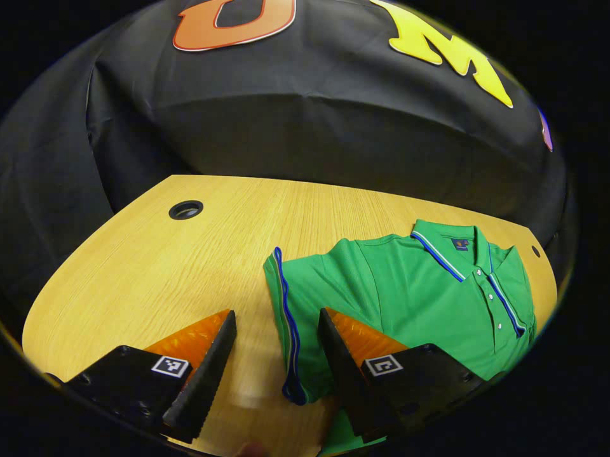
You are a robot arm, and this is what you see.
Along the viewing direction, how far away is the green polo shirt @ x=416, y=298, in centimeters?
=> 16.9 centimeters, roughly.
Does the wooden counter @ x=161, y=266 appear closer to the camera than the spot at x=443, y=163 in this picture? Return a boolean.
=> true
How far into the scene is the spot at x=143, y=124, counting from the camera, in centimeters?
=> 26.8 centimeters.
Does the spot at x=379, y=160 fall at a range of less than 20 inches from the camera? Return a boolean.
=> true
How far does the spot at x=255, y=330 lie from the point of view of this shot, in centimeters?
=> 14.0 centimeters from the camera.
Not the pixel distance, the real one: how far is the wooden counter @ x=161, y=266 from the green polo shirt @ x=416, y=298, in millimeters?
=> 267 millimeters or so.
